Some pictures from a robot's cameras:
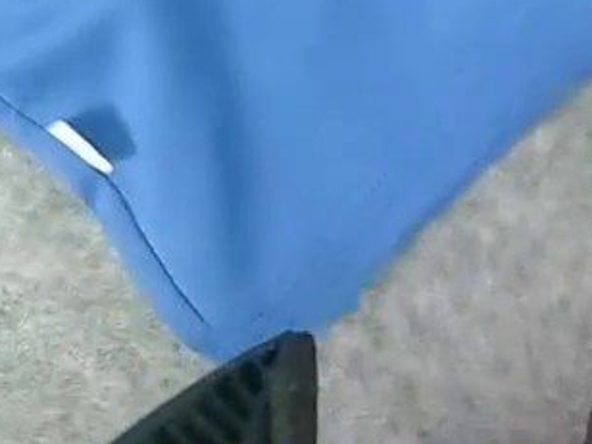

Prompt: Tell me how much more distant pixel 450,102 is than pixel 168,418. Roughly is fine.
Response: 102 millimeters

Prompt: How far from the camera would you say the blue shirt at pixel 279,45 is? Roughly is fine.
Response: 213 millimeters

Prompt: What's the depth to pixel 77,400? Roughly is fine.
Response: 252 millimeters

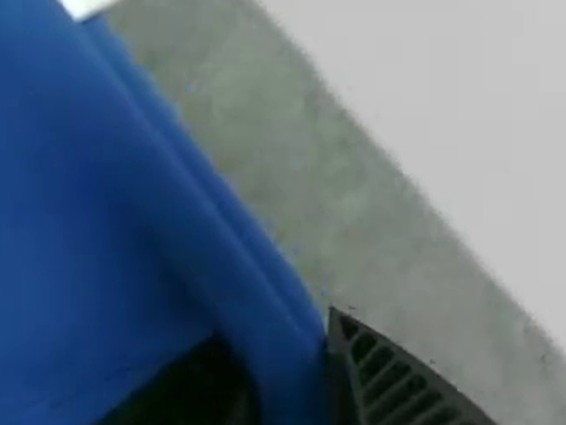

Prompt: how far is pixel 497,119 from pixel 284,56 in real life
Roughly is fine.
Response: 98 millimeters

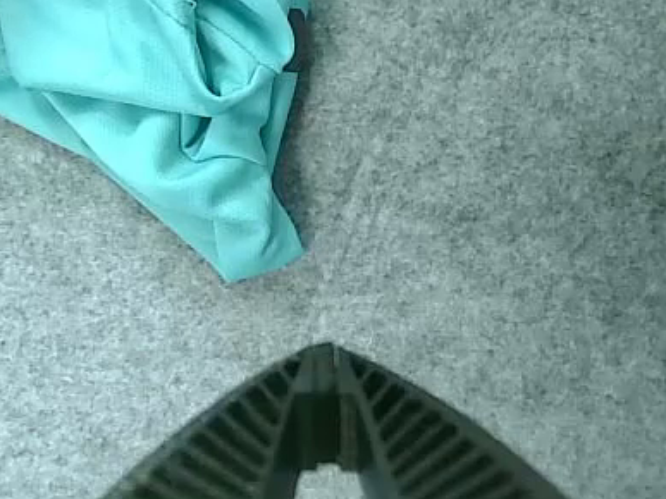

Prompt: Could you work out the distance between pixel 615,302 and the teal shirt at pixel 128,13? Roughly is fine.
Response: 183 millimeters

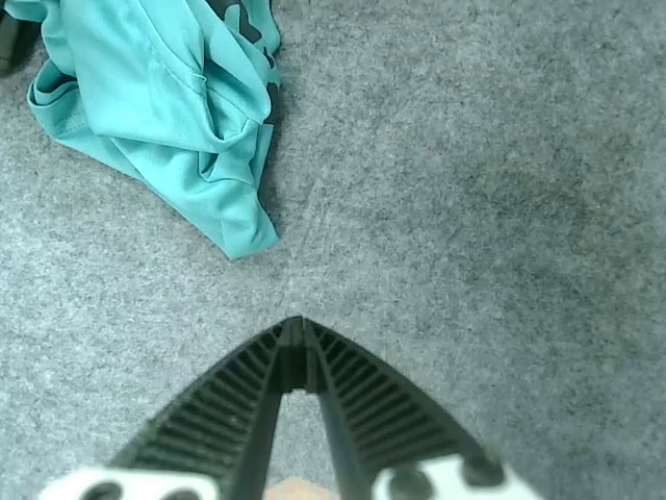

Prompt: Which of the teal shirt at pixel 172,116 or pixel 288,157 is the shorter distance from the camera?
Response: The teal shirt at pixel 172,116

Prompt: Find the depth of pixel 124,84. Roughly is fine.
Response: 224 millimeters

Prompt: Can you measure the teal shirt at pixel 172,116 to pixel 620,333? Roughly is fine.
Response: 259 millimeters

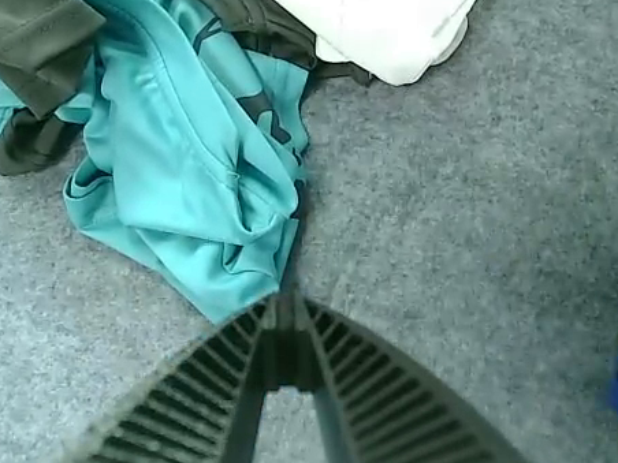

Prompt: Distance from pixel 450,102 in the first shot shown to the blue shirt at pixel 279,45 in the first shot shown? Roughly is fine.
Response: 44 millimeters

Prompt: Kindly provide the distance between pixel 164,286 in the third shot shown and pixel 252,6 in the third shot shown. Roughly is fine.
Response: 103 millimeters

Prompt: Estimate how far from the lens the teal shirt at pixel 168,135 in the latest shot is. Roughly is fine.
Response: 306 millimeters

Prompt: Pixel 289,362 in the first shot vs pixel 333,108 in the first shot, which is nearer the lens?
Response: Pixel 289,362 in the first shot

